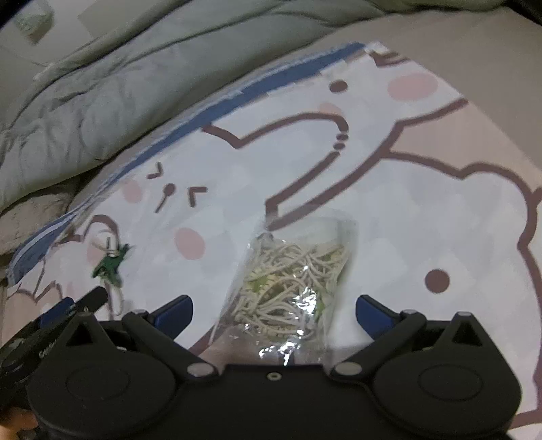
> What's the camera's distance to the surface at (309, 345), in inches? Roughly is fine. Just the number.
6
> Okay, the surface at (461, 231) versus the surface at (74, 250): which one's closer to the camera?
surface at (461, 231)
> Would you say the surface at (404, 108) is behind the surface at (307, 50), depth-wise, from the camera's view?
no
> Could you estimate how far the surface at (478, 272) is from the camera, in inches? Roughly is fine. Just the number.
6
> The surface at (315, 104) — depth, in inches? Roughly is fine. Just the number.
11
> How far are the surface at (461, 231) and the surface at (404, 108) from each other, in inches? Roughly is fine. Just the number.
6
